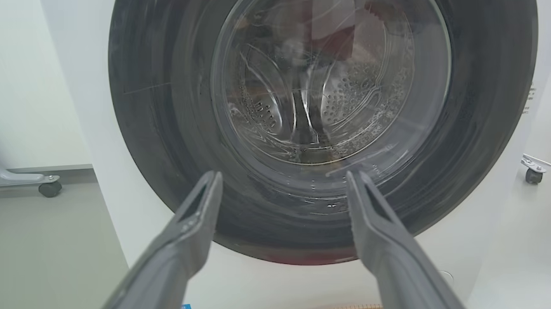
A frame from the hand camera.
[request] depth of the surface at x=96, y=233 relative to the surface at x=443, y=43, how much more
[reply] 498 mm
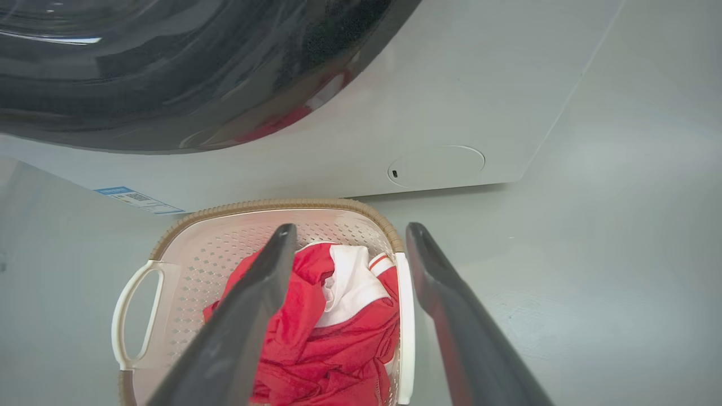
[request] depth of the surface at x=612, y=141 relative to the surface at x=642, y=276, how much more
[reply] 60 mm
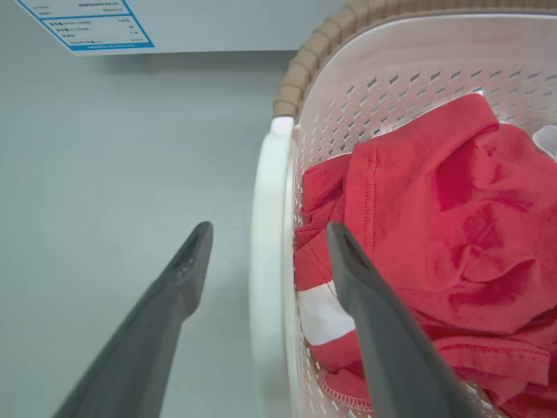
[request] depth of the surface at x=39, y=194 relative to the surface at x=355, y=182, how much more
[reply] 67 mm
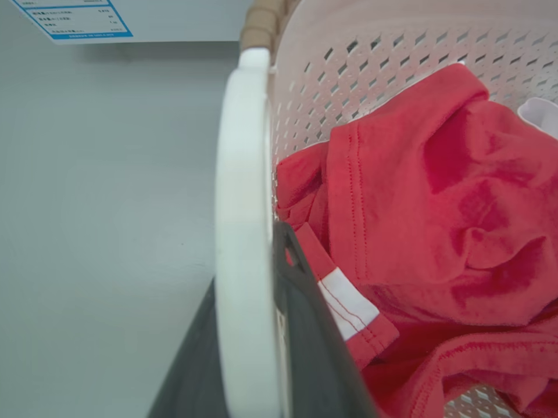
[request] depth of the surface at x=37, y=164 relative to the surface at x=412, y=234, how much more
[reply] 71 mm
